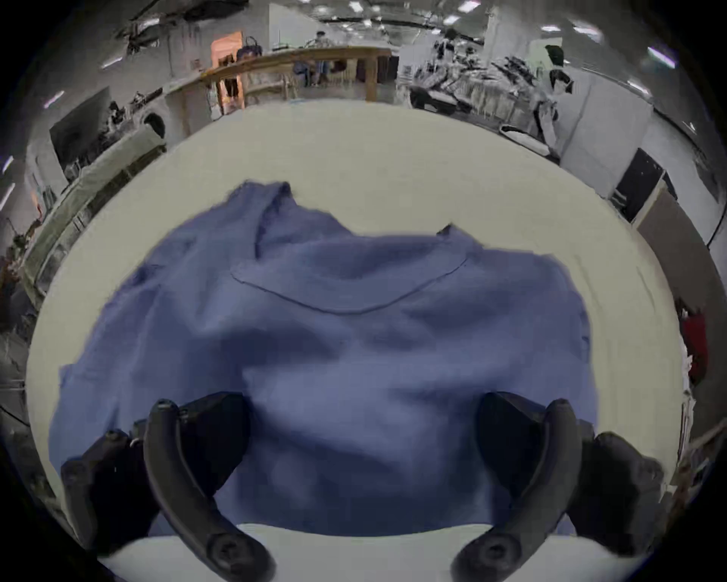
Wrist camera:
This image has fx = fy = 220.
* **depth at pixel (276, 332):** 13.0 centimeters
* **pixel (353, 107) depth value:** 44.0 centimeters
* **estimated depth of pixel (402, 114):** 42.2 centimeters
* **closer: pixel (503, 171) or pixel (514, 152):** Pixel (503, 171)
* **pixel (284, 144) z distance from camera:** 25.8 centimeters
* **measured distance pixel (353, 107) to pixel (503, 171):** 43.0 centimeters
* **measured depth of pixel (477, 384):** 12.4 centimeters
